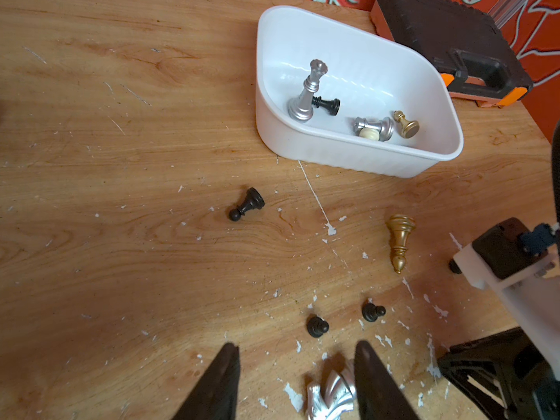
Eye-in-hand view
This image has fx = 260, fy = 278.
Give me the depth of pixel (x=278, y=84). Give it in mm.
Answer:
325 mm
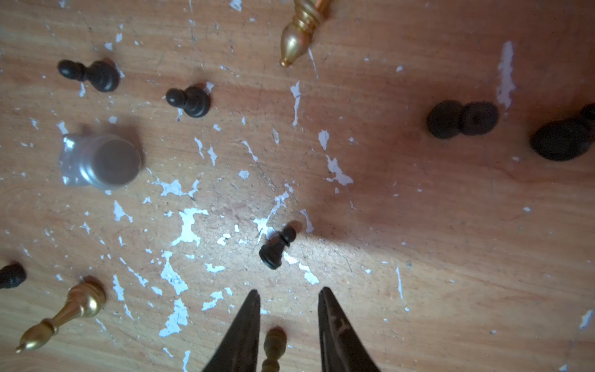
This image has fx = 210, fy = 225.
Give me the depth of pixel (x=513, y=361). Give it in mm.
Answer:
131 mm
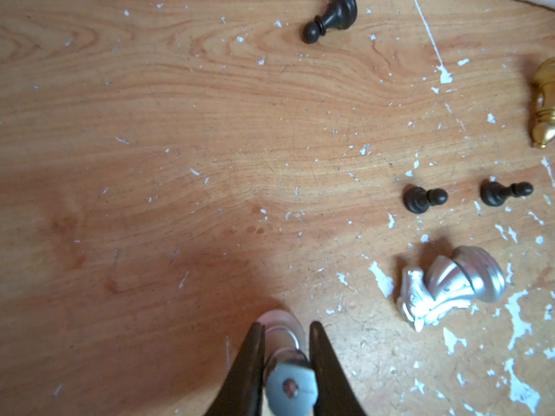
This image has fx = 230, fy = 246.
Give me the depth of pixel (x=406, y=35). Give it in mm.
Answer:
156 mm
